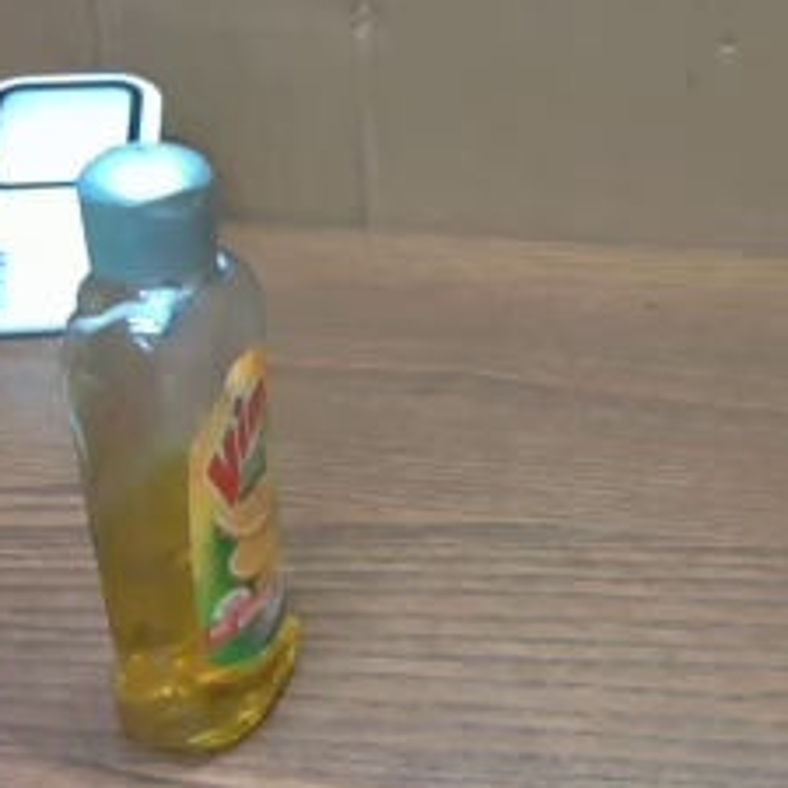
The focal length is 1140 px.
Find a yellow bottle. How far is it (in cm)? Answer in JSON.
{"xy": [166, 327], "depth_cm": 27.1}
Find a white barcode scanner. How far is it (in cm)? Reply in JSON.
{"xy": [50, 120], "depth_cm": 54.7}
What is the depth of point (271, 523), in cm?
31.2
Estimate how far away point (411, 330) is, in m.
0.540
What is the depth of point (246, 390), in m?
0.289
